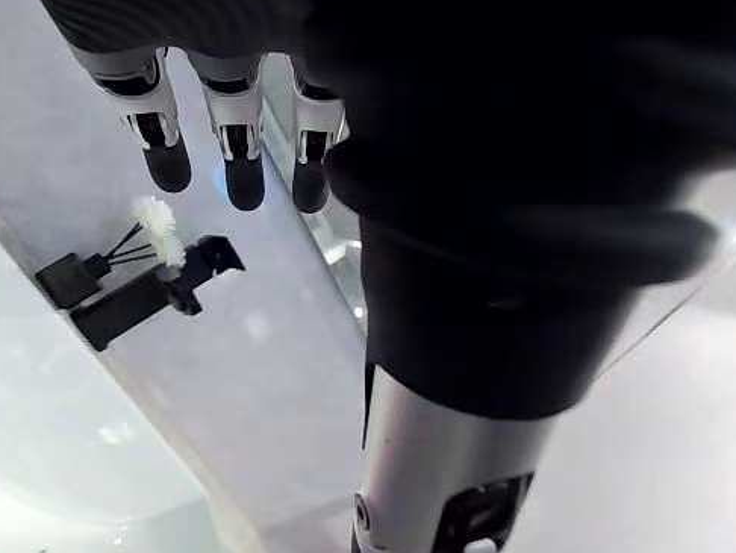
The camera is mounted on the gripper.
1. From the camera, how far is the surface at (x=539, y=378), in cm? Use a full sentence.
The z-distance from the camera to the surface at (x=539, y=378) is 6.1 centimeters.
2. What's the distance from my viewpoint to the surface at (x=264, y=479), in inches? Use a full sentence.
Seen from the camera, the surface at (x=264, y=479) lies at a depth of 24.4 inches.
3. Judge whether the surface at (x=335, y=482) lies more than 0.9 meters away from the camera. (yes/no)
No
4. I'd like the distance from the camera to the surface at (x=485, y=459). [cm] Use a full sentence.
The surface at (x=485, y=459) has a depth from the camera of 7.0 centimeters.
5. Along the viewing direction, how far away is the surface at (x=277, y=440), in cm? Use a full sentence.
Along the camera's viewing axis, the surface at (x=277, y=440) is 61.9 centimeters out.
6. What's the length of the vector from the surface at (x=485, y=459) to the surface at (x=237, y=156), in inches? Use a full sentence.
In the real scene, the surface at (x=485, y=459) and the surface at (x=237, y=156) are separated by 5.9 inches, point to point.
